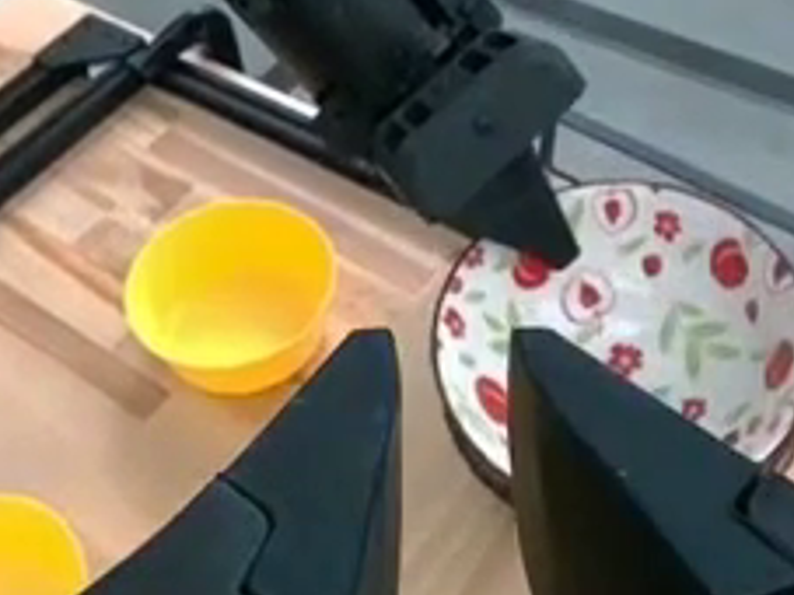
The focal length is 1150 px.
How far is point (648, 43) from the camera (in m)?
2.184
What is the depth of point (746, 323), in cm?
38.8
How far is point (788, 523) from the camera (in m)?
0.070
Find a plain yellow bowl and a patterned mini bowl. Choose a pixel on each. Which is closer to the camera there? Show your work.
Plain yellow bowl: pixel (229, 285), depth ~ 67.7 cm
Patterned mini bowl: pixel (680, 295), depth ~ 40.8 cm
Comparison: 40.8 < 67.7
Closer to the camera: patterned mini bowl
